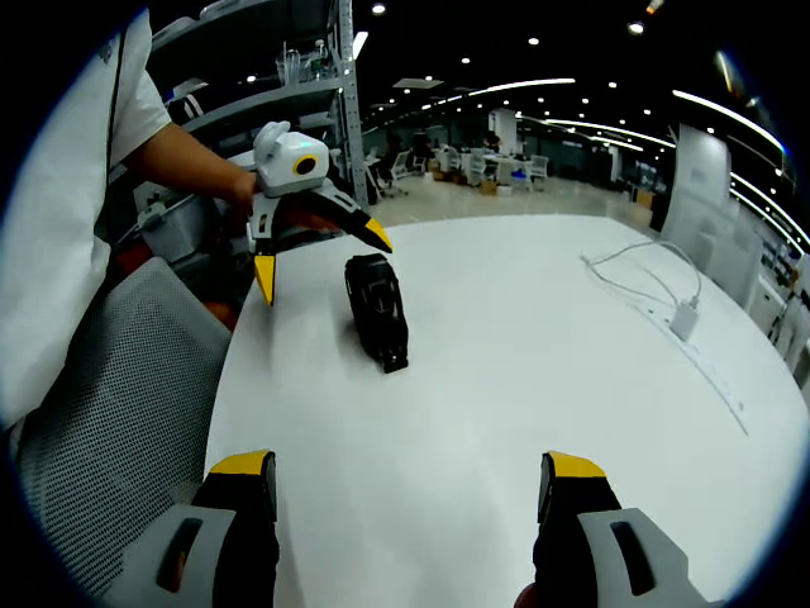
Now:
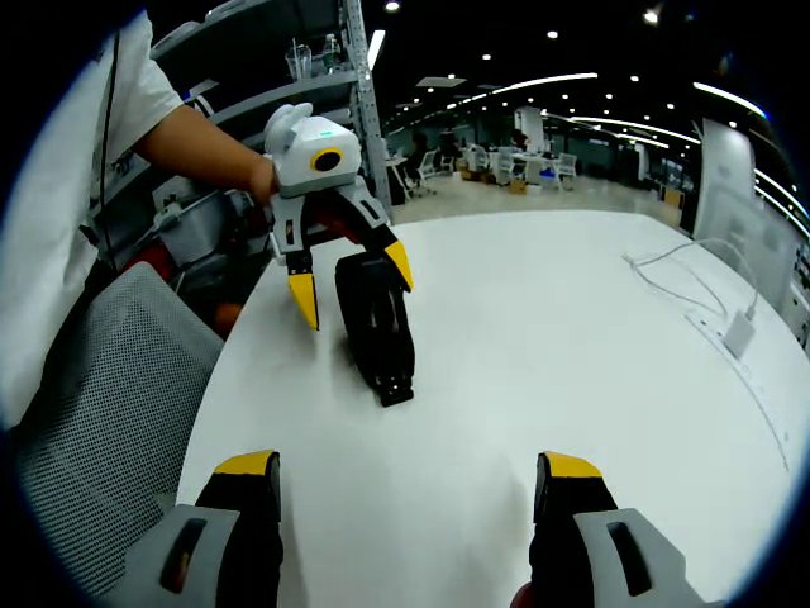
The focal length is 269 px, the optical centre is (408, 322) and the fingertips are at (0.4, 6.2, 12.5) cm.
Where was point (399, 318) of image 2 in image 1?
[397, 307]
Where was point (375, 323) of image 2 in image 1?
[382, 309]
